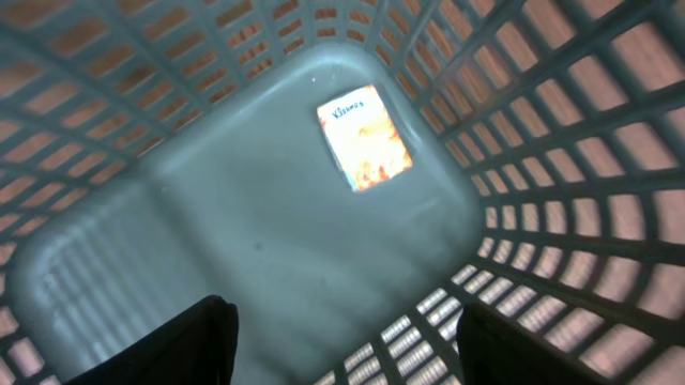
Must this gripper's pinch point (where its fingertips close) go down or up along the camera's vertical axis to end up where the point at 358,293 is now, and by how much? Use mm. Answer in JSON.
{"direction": "down", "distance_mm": 51}

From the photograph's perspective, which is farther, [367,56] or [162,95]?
[367,56]

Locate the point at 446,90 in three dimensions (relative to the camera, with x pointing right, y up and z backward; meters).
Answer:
(0.073, 0.073, -0.246)

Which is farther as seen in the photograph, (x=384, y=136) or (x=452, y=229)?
(x=452, y=229)

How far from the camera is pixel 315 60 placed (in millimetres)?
306

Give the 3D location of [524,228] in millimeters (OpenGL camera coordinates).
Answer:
(126, -24, -240)

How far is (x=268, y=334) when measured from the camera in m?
0.290

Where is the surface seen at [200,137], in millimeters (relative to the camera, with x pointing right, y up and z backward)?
(-122, 48, -294)

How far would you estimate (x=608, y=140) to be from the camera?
0.159 metres

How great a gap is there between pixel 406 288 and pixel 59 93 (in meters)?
0.269

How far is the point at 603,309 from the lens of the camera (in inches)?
6.35

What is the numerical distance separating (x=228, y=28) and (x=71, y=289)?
0.248 meters

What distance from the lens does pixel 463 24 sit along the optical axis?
19.3 cm

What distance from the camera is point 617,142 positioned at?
0.510ft

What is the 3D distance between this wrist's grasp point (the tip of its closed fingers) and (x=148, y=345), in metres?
0.047

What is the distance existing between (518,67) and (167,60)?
0.659 feet

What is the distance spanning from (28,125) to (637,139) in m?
0.299

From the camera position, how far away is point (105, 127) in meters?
0.224

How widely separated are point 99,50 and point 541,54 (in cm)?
21.8

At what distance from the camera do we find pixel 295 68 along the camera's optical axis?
303 mm

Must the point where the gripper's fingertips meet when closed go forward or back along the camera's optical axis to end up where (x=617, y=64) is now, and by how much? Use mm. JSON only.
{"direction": "forward", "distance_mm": 41}

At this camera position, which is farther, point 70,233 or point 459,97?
point 70,233

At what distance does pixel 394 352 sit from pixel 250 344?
0.122 meters

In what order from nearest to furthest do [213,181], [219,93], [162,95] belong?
[162,95]
[219,93]
[213,181]

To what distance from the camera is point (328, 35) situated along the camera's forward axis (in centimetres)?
29.1

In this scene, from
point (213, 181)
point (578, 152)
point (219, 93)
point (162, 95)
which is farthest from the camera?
point (213, 181)

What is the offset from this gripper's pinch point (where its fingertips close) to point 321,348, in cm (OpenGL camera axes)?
(-1.8, -9.6, -19.5)
